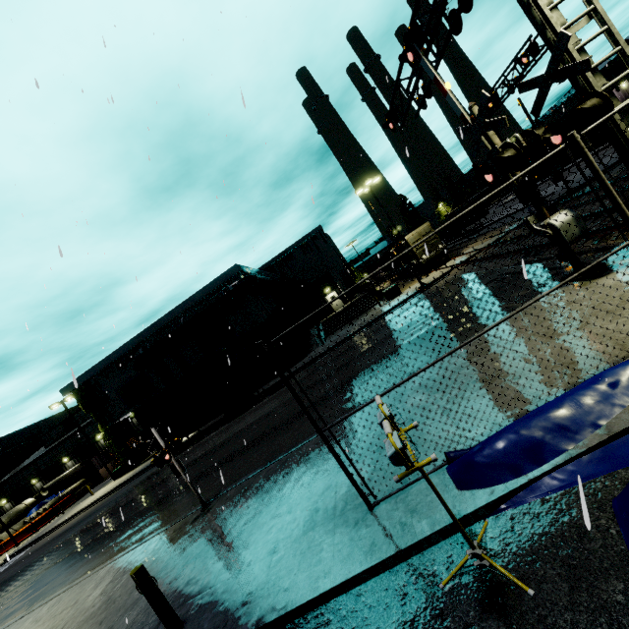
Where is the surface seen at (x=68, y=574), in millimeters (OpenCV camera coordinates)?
(-10011, 10571, 12789)

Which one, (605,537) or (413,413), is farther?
(413,413)

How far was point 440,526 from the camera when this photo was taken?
3.83 meters

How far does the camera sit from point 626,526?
108 inches

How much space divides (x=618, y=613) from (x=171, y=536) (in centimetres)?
997

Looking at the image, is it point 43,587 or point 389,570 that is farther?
point 43,587

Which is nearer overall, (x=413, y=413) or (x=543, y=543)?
(x=543, y=543)

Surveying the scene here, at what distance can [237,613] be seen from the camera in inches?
180

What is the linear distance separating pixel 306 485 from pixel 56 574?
50.5ft

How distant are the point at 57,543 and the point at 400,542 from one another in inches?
1108

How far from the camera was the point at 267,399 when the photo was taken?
22109mm

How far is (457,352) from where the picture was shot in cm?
840

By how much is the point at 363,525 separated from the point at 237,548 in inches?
122

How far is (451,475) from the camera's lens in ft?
14.0

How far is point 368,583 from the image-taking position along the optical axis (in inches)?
154

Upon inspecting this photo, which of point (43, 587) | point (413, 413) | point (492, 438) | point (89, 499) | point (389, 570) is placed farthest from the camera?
point (89, 499)

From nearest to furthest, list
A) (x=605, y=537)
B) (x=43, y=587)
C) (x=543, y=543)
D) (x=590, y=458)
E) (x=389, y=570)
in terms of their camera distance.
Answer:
(x=605, y=537) → (x=543, y=543) → (x=590, y=458) → (x=389, y=570) → (x=43, y=587)

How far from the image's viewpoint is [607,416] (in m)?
3.78

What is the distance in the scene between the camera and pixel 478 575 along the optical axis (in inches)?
127

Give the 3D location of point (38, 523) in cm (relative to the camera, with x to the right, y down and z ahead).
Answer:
(-3073, 2328, 3506)

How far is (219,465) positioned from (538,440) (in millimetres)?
13162

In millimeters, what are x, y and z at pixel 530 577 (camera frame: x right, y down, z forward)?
(2008, 2447, 2928)

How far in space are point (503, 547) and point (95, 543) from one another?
18685 millimetres
